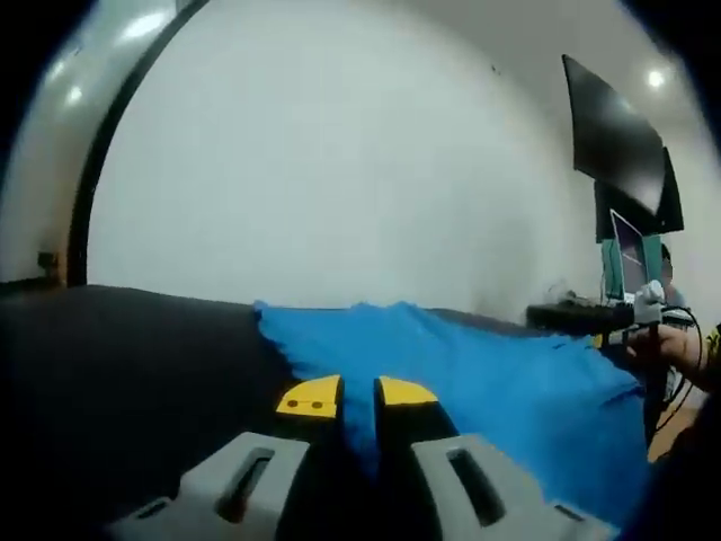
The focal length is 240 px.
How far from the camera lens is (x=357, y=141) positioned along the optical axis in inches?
25.59

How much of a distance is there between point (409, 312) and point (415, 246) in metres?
0.267

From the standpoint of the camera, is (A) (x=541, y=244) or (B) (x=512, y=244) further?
(A) (x=541, y=244)

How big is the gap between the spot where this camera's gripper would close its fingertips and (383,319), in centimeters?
37.3

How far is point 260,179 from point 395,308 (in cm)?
48.7

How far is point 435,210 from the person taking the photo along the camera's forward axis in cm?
78.7

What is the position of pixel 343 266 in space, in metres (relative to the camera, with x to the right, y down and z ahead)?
(-0.063, -0.011, 0.659)

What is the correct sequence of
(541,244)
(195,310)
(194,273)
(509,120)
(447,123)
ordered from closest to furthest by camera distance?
(195,310), (194,273), (447,123), (509,120), (541,244)

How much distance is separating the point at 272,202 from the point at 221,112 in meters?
0.327

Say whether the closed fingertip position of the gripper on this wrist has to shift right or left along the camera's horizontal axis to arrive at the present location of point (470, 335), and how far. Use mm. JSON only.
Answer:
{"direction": "right", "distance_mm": 198}

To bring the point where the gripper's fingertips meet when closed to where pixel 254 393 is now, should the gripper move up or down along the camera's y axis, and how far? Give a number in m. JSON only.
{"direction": "down", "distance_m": 0.055}

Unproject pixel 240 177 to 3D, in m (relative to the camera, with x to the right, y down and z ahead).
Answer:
(-0.321, -0.238, 0.517)

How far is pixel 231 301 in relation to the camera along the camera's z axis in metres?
0.534

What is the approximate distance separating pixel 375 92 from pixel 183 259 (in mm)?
791

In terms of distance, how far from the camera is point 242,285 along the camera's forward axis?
0.545 m

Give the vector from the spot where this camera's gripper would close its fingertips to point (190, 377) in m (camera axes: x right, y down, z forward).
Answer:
(-0.161, 0.049, 0.037)

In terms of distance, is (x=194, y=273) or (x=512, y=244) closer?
(x=194, y=273)

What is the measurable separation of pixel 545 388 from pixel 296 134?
0.752 metres

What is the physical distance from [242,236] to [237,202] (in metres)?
0.089

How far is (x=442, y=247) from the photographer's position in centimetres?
81.1

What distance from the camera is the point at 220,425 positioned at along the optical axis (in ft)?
0.378

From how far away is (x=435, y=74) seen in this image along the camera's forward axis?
2.525 ft

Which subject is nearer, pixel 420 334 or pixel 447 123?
pixel 420 334

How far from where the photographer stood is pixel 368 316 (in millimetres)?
503

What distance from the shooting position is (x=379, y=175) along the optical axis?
68.6 cm

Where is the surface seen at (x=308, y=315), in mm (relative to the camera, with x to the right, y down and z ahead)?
(-110, 85, 442)

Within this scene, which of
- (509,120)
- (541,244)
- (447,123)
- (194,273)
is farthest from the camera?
(541,244)
